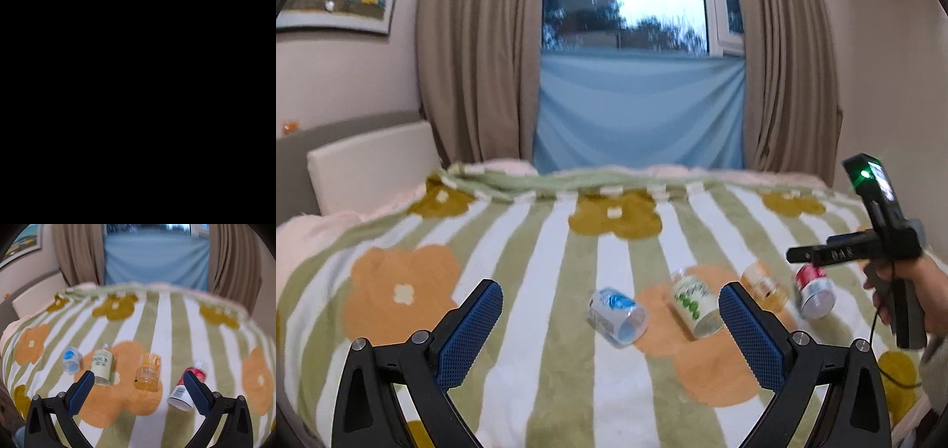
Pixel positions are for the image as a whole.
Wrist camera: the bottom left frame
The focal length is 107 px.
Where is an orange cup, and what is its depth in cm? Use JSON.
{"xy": [148, 372], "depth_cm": 22.7}
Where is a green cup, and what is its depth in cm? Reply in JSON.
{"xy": [103, 366], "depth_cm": 25.4}
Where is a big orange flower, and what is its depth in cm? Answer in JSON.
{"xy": [120, 389], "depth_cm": 25.3}
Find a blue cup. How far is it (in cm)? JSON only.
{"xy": [72, 360], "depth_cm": 27.0}
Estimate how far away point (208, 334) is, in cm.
33.8
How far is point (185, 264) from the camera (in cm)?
72.5
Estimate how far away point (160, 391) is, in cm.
24.3
